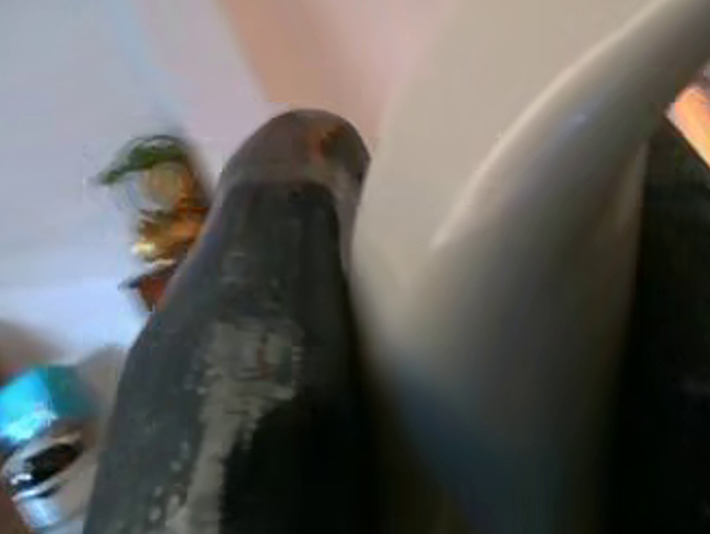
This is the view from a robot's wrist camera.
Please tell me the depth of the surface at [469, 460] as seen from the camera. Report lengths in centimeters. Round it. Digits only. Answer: 7
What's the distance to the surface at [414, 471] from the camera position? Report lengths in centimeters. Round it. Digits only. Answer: 7
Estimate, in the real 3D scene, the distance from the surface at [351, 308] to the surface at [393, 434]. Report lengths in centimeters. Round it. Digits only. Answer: 1
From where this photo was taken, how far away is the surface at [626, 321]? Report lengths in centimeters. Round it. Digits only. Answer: 6
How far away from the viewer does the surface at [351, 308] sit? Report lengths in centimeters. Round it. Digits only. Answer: 7
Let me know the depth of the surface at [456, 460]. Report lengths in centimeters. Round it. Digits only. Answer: 7
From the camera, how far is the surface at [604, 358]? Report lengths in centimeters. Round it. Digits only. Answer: 6
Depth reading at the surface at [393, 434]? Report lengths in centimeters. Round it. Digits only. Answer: 7
